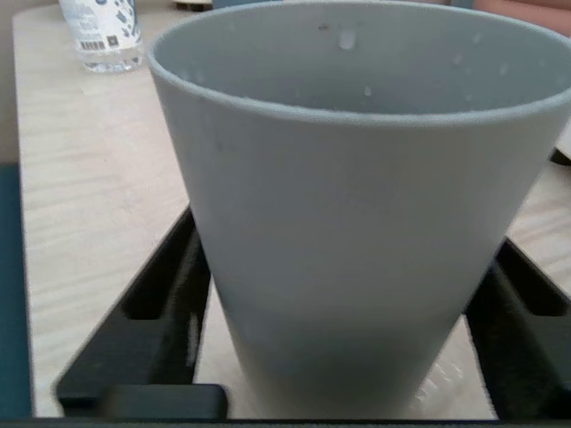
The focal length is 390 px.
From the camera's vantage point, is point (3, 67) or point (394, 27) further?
point (3, 67)

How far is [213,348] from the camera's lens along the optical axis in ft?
0.487

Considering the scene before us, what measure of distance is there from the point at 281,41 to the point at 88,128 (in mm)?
267

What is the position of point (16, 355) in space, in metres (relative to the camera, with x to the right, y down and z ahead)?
(-0.319, 0.169, 0.464)

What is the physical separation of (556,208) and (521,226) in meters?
0.032

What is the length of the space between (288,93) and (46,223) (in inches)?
6.73

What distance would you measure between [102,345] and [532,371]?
0.077 meters

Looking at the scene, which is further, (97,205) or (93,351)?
(97,205)

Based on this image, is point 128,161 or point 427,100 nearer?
point 427,100

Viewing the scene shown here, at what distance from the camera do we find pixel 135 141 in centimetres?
29.5

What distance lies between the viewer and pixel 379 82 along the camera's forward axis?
0.365 ft

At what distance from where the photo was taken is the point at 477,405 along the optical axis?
127 mm

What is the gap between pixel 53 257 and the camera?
0.191 m

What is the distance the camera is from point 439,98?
0.102 m

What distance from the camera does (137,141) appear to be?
29.5cm

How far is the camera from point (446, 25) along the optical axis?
9.5 centimetres

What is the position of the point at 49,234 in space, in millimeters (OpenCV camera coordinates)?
(-124, 11, 206)
